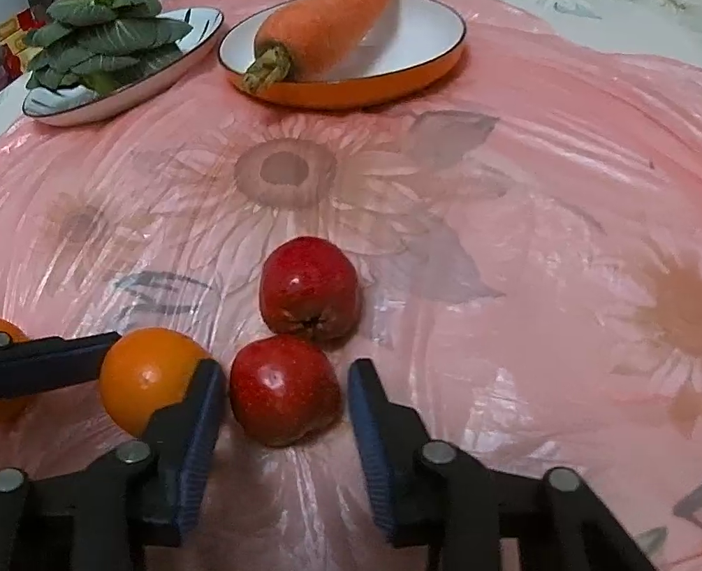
(1) How far away does the carrot at x=325, y=21 sit from the point where this was shot?
A. 351 millimetres B. 216 millimetres
Solution: B
(2) How far is it from the orange-rimmed plate at x=409, y=49 over to the carrot at x=325, y=21?
A. 61 millimetres B. 98 millimetres
Solution: A
(3) Figure out the depth difference between point x=451, y=114 and the closer point x=611, y=345
A. 81 millimetres B. 122 millimetres
Solution: A
(4) How far are point x=354, y=47 and point x=451, y=114 from each other?
A. 82 millimetres B. 167 millimetres
Solution: A
